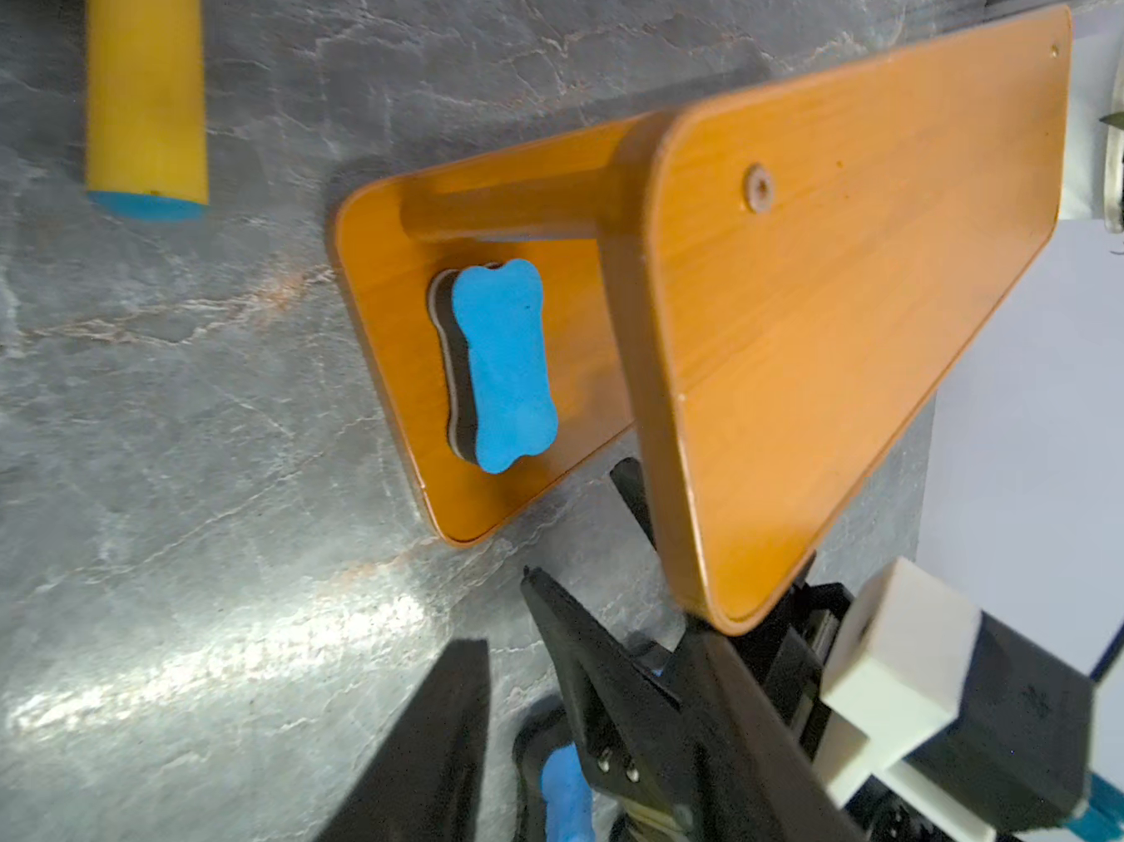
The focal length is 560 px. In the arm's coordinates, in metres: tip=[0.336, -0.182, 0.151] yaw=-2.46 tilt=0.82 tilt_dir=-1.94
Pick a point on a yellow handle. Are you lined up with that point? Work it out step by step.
Yellow handle: pixel (146, 30)
Going straight down, the gripper lands at: (314, 478)
Error right in the picture: about -0.042 m
Error up in the picture: about 0.119 m
Picture right, in the arm's axes = (cos(yaw), sin(yaw)) = (cos(-2.46), sin(-2.46)) = (-0.777, -0.630)
Picture up, in the arm's axes = (-sin(yaw), cos(yaw)) = (0.630, -0.777)
Move = error right * picture right + error up * picture up = -0.042 * (-0.777, -0.630) + 0.119 * (0.630, -0.777) = (0.108, -0.066) m
New position = tip + move = (0.336, -0.182) + (0.108, -0.066) = (0.444, -0.248) m
Distance to move = sqrt(0.108^2 + (-0.066)^2) = 0.127 m
Lined up (within 0.02 m)? 0.127 >= 0.02, so no
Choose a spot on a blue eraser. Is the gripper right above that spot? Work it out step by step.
Blue eraser: pixel (483, 303)
Going straight down, the gripper lands at: (314, 478)
Error right in the picture: about 0.048 m
Error up in the picture: about 0.055 m
Picture right, in the arm's axes = (cos(yaw), sin(yaw)) = (cos(-2.46), sin(-2.46)) = (-0.777, -0.630)
Picture up, in the arm's axes = (-sin(yaw), cos(yaw)) = (0.630, -0.777)
Move = error right * picture right + error up * picture up = 0.048 * (-0.777, -0.630) + 0.055 * (0.630, -0.777) = (-0.003, -0.073) m
New position = tip + move = (0.336, -0.182) + (-0.003, -0.073) = (0.333, -0.255) m
Distance to move = sqrt((-0.003)^2 + (-0.073)^2) = 0.073 m
Lined up (within 0.02 m)? 0.073 >= 0.02, so no
